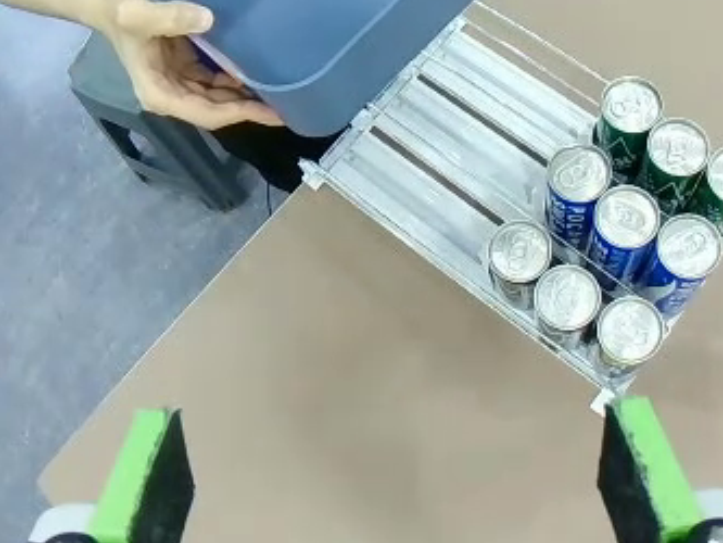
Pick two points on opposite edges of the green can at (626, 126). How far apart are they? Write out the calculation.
Actual size: about 4.3 cm
Endpoints: (599, 116), (647, 135)
Size in the image = sqrt((647 - 599)^2 + (135 - 116)^2) = 52 px
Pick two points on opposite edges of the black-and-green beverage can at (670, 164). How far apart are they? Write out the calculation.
Actual size: about 4.6 cm
Endpoints: (645, 152), (696, 177)
Size in the image = sqrt((696 - 645)^2 + (177 - 152)^2) = 57 px
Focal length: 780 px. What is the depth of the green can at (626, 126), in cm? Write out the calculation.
Distance from the camera = focal length * actual size / size in the image = 780 * 4.3 / 52 = 64.5 cm
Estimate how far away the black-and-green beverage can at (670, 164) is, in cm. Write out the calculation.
Distance from the camera = focal length * actual size / size in the image = 780 * 4.6 / 57 = 62.9 cm
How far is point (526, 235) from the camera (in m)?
0.614
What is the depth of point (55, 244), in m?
1.844
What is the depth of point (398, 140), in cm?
79.7
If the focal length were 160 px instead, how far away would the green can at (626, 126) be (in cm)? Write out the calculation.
Distance from the camera = focal length * actual size / size in the image = 160 * 4.3 / 52 = 13.2 cm
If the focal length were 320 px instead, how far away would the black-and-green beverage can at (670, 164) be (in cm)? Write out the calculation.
Distance from the camera = focal length * actual size / size in the image = 320 * 4.6 / 57 = 25.8 cm
